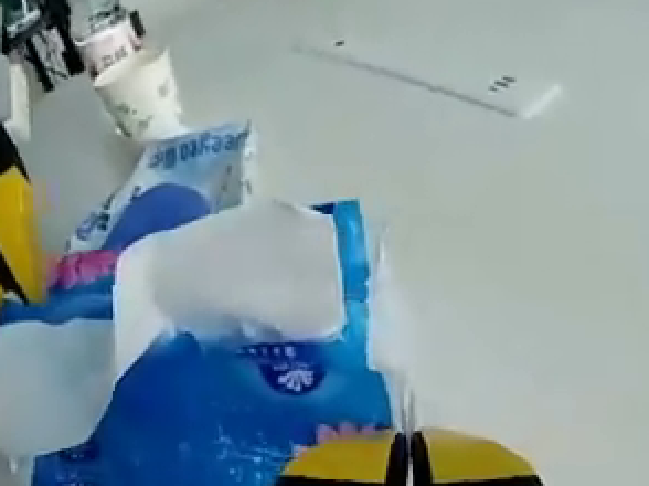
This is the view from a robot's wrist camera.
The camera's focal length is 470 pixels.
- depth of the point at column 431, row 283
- 23.0 centimetres.
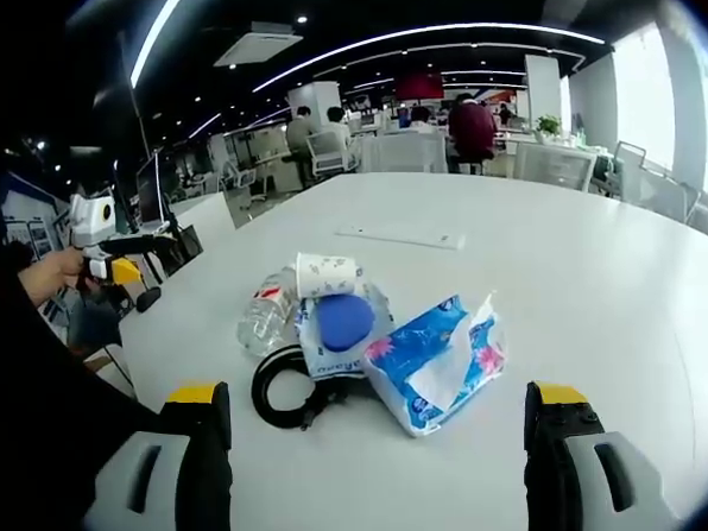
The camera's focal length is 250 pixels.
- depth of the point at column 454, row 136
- 214.2 centimetres.
